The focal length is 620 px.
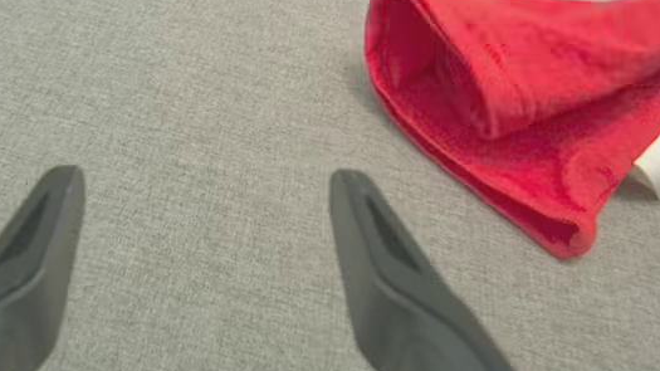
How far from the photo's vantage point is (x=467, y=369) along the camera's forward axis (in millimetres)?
75

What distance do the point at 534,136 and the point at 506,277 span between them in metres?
0.064

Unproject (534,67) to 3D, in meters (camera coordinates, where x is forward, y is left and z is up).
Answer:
(0.250, -0.075, 0.045)

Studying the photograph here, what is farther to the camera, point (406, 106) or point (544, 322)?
point (406, 106)

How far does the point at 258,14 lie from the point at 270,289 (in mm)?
157

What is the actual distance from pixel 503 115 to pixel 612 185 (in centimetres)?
4.8

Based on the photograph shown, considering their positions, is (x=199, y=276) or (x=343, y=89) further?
(x=343, y=89)

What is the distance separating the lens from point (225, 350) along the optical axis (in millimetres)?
181

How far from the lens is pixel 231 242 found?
205 millimetres

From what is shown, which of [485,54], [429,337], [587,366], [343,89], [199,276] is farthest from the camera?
[343,89]

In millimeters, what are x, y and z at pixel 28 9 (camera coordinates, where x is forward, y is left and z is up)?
(257, 137, 81)

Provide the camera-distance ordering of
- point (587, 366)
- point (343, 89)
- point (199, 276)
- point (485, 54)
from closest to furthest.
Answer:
1. point (199, 276)
2. point (587, 366)
3. point (485, 54)
4. point (343, 89)

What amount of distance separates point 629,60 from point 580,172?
4.5 centimetres

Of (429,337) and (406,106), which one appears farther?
(406,106)

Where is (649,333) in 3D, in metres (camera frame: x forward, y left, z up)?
(0.231, -0.103, -0.049)

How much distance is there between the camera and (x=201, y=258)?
0.646 ft

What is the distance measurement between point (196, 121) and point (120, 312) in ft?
0.284

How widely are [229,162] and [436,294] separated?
0.152 metres

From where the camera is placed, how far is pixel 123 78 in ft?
0.789

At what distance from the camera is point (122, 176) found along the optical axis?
209mm

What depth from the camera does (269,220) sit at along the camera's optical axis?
0.215m

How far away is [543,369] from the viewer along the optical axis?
0.210 metres

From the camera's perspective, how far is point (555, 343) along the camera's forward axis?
217 mm
